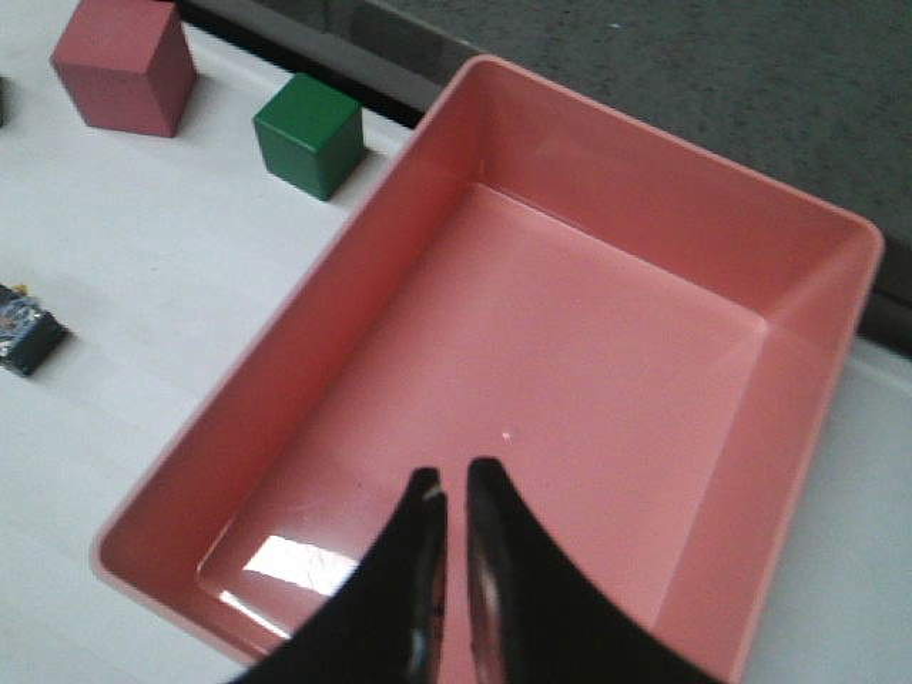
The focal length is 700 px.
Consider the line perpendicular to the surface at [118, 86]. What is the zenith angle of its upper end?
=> 90 degrees.
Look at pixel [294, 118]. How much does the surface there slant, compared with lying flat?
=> 1 degree.
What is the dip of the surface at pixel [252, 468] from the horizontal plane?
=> 85 degrees.
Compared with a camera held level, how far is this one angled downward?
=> 65 degrees.
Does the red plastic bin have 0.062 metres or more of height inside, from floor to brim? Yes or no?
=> Yes.
